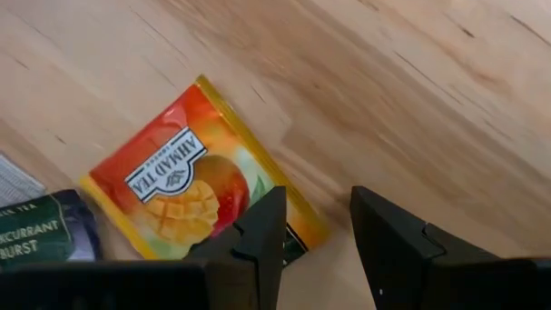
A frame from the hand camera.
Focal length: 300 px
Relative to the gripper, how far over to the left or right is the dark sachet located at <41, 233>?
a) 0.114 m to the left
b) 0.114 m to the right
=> a) 0.114 m to the left
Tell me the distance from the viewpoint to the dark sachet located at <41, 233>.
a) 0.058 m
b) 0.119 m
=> b) 0.119 m
